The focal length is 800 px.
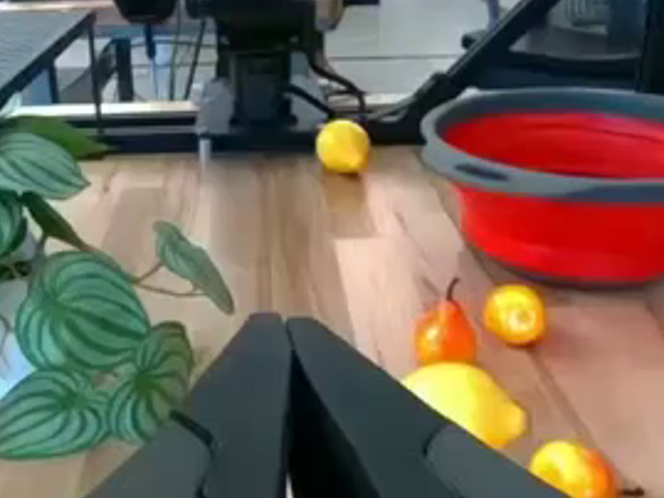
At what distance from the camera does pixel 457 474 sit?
6.7cm

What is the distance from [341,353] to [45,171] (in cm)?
31.6

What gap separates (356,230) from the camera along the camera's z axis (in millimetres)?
624

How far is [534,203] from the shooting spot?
47.7cm

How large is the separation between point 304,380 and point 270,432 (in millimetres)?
15

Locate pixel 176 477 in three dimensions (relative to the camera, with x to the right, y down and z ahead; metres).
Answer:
(-0.013, 0.018, 0.064)

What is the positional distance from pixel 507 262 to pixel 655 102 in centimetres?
18.1

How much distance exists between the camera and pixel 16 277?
0.39 metres

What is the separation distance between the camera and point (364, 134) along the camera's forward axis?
2.462 ft

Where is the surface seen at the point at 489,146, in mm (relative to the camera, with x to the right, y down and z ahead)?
(115, -77, 622)

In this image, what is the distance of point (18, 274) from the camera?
1.277 ft

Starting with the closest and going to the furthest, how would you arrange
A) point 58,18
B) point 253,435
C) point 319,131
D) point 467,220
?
1. point 253,435
2. point 467,220
3. point 58,18
4. point 319,131

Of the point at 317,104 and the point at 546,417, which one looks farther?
the point at 317,104

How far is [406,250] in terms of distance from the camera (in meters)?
0.59

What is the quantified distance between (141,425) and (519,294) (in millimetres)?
227

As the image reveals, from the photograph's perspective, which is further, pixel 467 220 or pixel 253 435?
pixel 467 220

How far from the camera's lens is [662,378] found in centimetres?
43.8

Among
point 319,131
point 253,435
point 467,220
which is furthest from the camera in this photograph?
point 319,131

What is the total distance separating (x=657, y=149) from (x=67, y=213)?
1.495 ft

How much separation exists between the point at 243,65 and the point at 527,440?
47.7 cm

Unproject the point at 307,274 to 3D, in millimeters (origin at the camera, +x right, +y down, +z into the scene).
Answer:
(-19, 17, 550)

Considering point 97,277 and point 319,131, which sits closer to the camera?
point 97,277

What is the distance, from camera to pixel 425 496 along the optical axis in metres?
0.06
